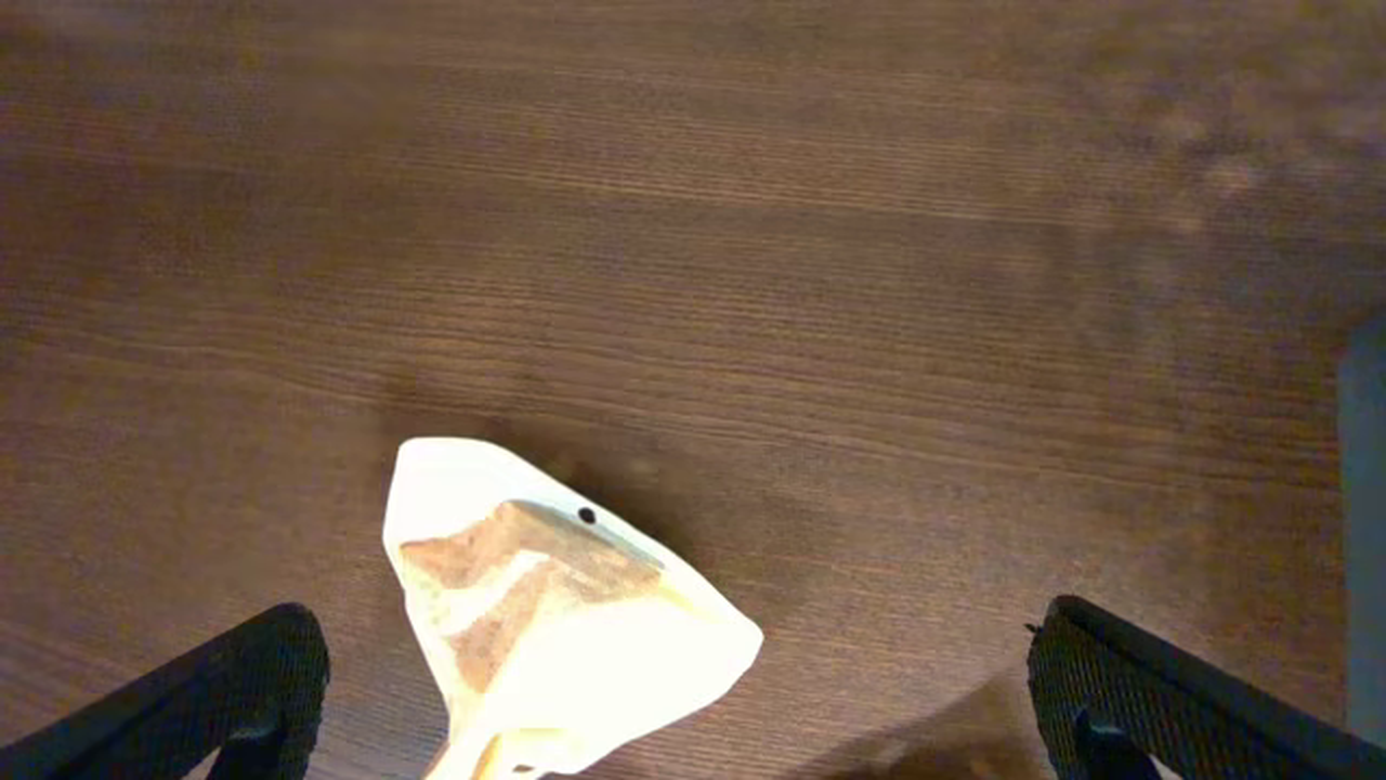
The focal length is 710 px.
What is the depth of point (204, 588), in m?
0.31
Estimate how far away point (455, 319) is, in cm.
31.8
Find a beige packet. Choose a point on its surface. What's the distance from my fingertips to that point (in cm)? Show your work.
Where the fingertips would meet: at (688, 640), depth ~ 9.5 cm
Beige packet: at (585, 640), depth ~ 23.7 cm
Forward = object depth - fingertip depth = 23.7 - 9.5 = 14.2 cm
Right of the fingertips ~ -3.6 cm
Down from the fingertips ~ 5.0 cm
Total distance = sqrt(forward**2 + right**2 + down**2) = sqrt(14.2**2 + (-3.6)**2 + 5.0**2) = 15.5 cm
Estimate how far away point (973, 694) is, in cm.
26.1
